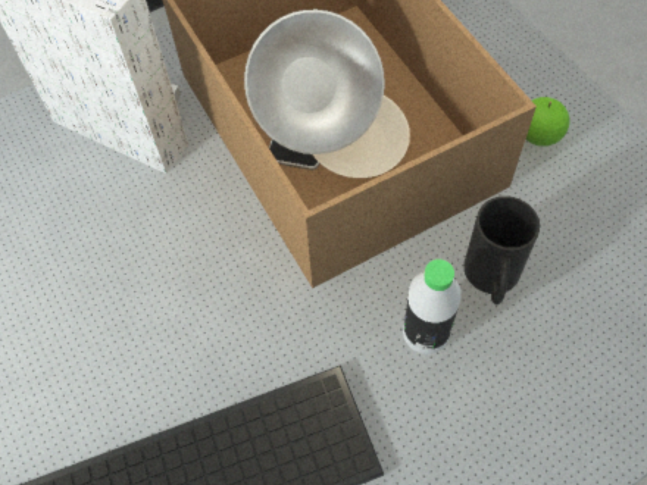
### Could you estimate how far point column 334, row 390 is from the camera? Reply in plain English.
34.3 inches.

### How far back from the lens is the bottle at column 431, row 307? Reply in plain English.
About 31.6 inches.

### So how much further back is the bowl at column 313, row 81 than the keyboard at column 184, row 482, then? Reply in plain English.
by 7.8 inches

### How far into the scene is the box at column 86, row 47, counting from the camera? Reply in plain English.
Looks like 34.0 inches.

### For this image, determine the depth of point column 203, row 335. Reply in plain English.
That's 36.4 inches.

### Which of point column 299, row 155 and point column 528, row 228 is at the greater distance from the camera? Reply in plain English.
The farther one is point column 299, row 155.

### What's the distance from my viewpoint to point column 418, row 16? Reply in plain English.
That's 39.8 inches.

